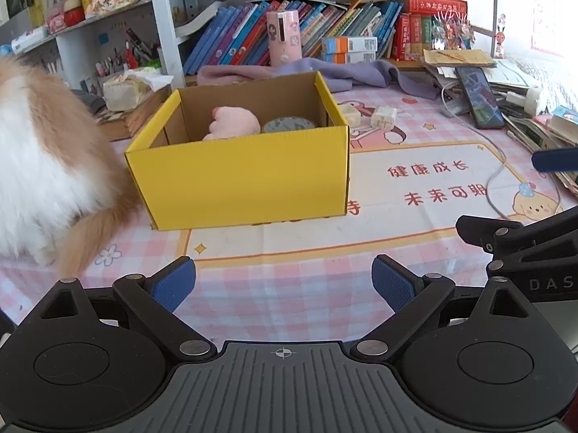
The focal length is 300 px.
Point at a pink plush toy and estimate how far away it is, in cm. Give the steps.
Location: (230, 121)
Edges: (211, 123), (257, 119)
Apparent size = √((257 - 211)² + (123 - 119)²) = 46 px
Actual size ≈ 7.2 cm
Distance = focal length × actual size / apparent size = 300 × 7.2 / 46 = 47.0 cm
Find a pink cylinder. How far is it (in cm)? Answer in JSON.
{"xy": [284, 41], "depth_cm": 69.1}
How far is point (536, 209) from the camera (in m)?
0.320
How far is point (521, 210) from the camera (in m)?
0.323
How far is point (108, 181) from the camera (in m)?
0.372
